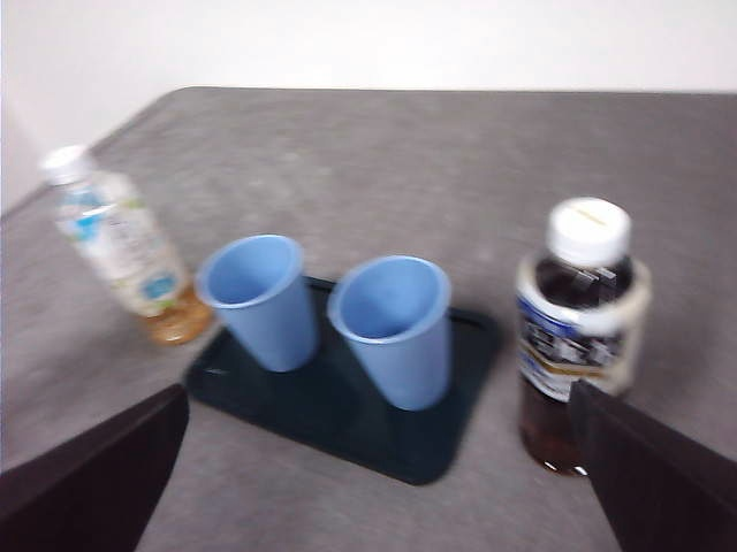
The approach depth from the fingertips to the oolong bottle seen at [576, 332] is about 123 millimeters.
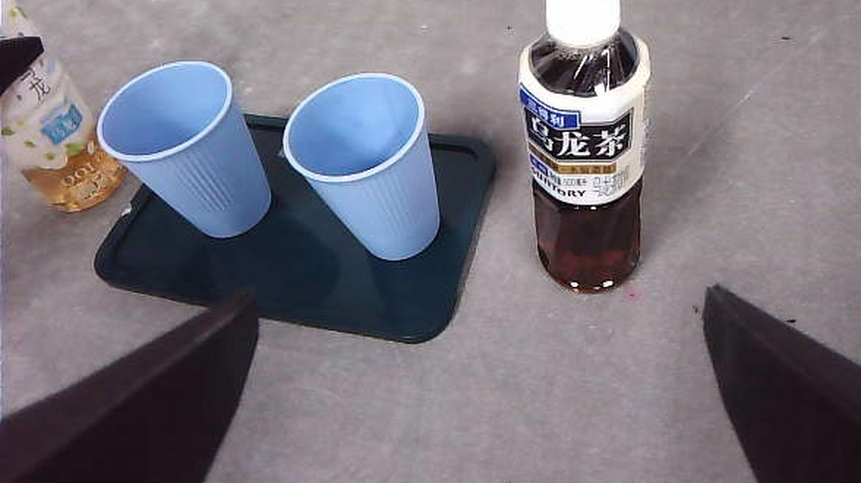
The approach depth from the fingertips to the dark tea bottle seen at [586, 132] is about 167 millimeters.
